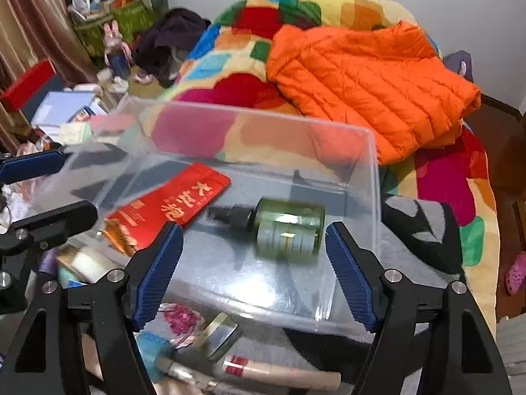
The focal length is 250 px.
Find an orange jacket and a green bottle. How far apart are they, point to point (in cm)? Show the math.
Orange jacket: at (384, 80), depth ≈ 39.3 cm
Green bottle: at (284, 228), depth ≈ 17.8 cm
Gap in the image plane ≈ 30.2 cm
Depth gap = 39.3 - 17.8 = 21.5 cm
Total distance = √(gap in the image plane² + depth gap²) = √(30.2² + 21.5²) = 37.1 cm
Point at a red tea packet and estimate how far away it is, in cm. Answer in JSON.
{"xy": [132, 228], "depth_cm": 18.9}
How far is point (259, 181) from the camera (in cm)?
25.4
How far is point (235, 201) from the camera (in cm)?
24.0
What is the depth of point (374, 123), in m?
0.380
